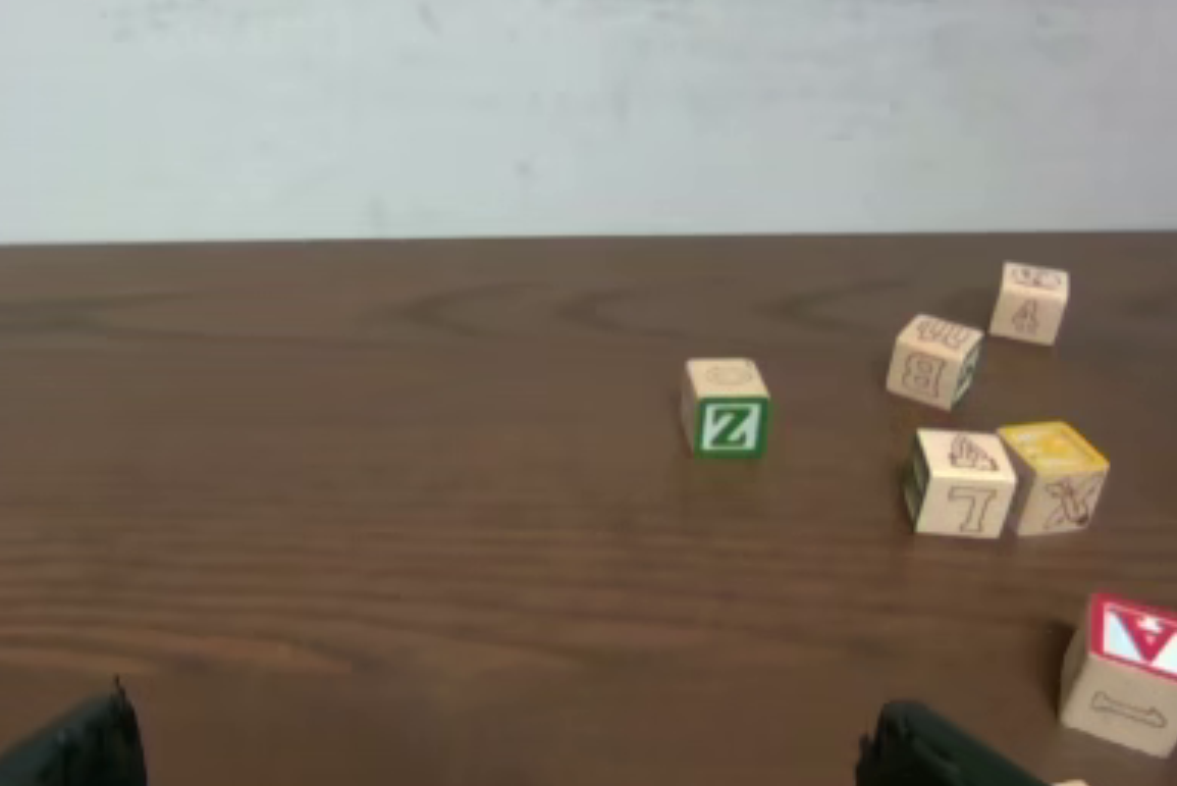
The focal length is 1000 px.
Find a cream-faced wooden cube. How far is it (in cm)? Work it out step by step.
Pixel: (1132, 668)
Edge pixels: (1113, 739), (1157, 608)
Span in the image = √((1157 - 1113)² + (739 - 608)²) = 138 px
Actual span ≈ 4.1 cm
Depth = focal length × actual span / span in the image = 1000 × 4.1 / 138 = 29.7 cm
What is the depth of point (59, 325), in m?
0.515
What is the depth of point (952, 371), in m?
0.431
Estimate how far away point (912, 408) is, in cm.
44.6
